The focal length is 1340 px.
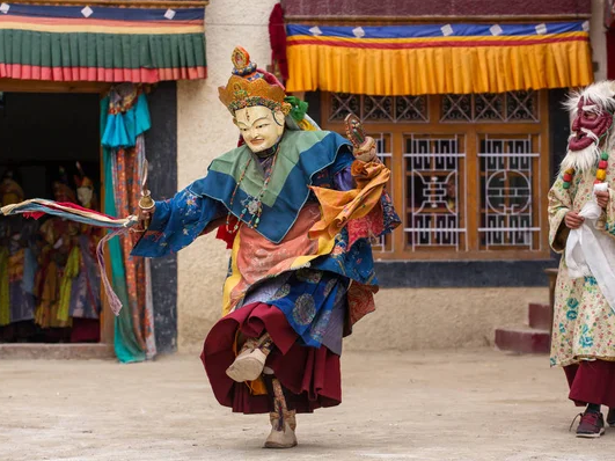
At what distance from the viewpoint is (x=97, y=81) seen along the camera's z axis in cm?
1138

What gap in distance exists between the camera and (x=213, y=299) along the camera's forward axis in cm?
1173

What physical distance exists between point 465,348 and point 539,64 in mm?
2572

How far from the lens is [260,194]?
21.5 ft

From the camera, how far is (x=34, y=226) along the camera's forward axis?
1368 cm

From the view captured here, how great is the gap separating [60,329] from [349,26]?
453cm

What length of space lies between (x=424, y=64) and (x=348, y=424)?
488 cm

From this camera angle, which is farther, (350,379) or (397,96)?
(397,96)

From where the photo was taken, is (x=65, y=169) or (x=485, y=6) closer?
(x=485, y=6)

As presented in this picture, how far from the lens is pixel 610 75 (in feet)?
38.4

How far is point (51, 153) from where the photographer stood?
51.6 feet

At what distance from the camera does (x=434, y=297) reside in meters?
11.9

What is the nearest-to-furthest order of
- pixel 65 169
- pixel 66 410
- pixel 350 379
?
pixel 66 410 < pixel 350 379 < pixel 65 169

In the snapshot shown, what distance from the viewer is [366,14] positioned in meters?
11.6

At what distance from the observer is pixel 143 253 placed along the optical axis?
6701mm

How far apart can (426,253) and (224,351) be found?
19.0 ft

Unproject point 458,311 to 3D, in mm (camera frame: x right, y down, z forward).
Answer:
(1337, 715, 11931)

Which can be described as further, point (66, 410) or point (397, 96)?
point (397, 96)

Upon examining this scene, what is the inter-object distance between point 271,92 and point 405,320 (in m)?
5.54

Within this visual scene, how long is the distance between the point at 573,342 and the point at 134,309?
211 inches

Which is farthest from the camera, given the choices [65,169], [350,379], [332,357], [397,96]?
[65,169]

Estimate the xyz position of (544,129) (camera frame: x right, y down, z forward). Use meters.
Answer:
(2.12, -0.91, 12.00)

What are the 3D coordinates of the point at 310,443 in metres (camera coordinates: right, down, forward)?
(0.02, 1.04, 6.61)
